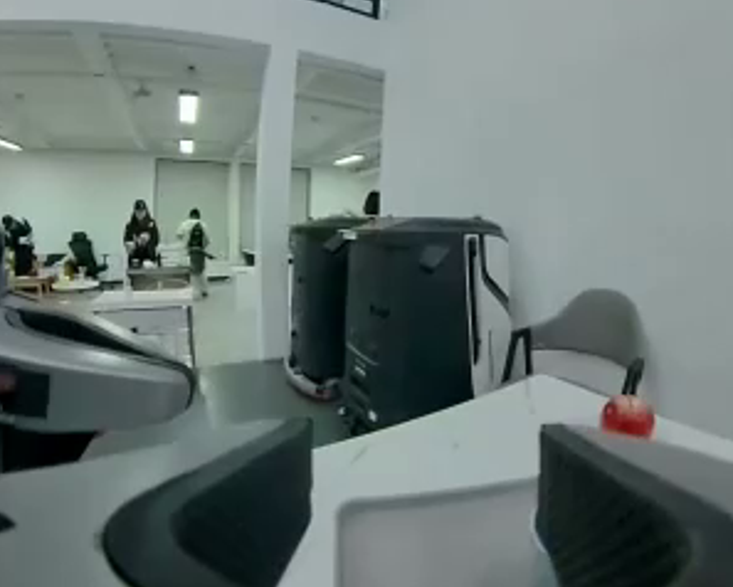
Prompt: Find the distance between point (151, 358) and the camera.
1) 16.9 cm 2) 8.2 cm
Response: 1

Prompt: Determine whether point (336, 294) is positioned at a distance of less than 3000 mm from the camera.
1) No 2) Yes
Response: 2

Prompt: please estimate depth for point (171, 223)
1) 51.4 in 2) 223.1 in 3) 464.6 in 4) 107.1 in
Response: 2

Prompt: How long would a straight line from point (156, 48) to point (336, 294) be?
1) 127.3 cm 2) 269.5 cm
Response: 2

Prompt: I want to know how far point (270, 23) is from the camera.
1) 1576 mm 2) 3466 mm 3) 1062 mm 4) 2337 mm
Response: 4

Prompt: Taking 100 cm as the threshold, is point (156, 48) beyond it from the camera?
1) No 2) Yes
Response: 2

